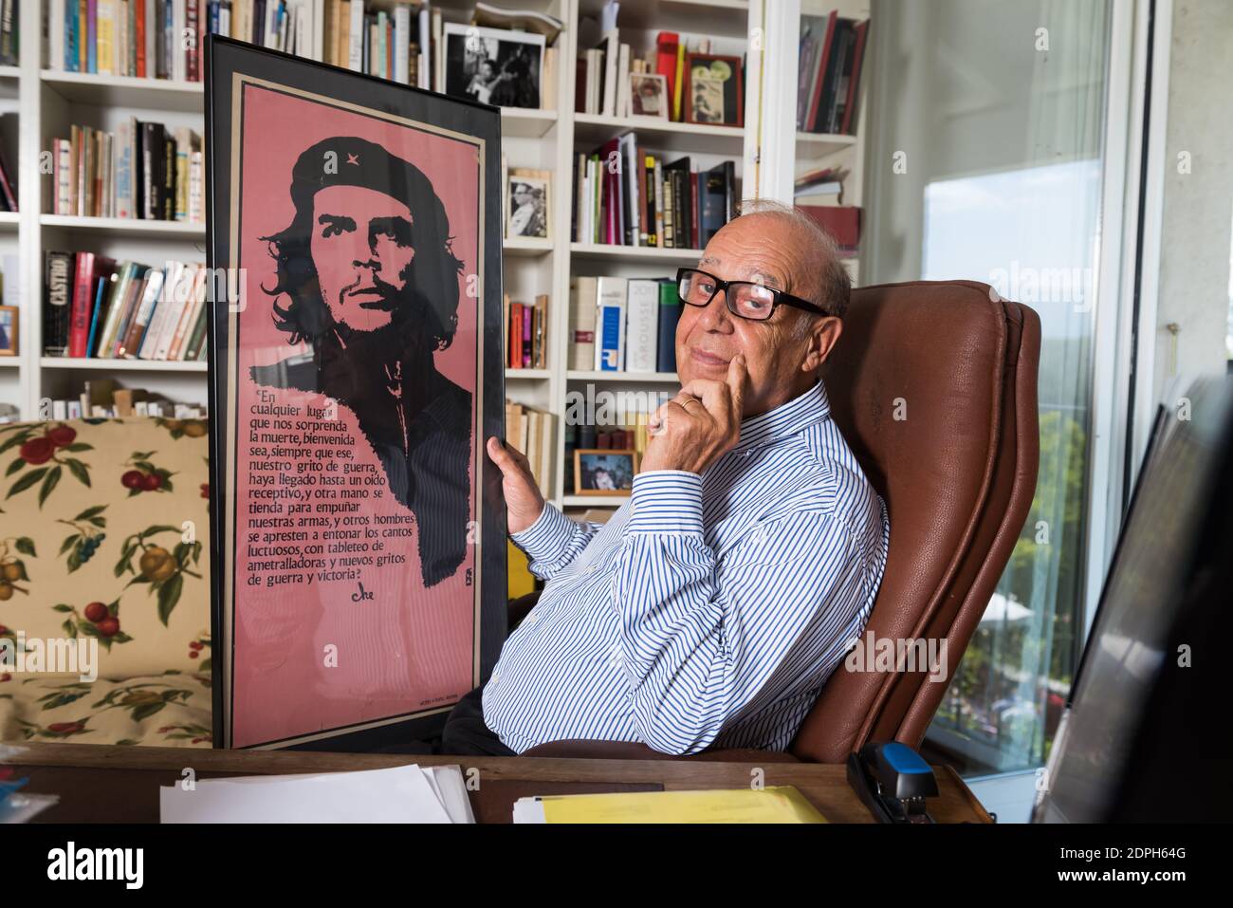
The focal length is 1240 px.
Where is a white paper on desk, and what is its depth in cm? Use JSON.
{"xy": [307, 798], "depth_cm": 118.3}
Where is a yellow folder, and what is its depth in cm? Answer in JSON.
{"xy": [672, 807], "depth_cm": 117.4}
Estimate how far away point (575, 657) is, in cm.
172.0
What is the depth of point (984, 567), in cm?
162.1
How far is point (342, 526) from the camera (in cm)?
152.0
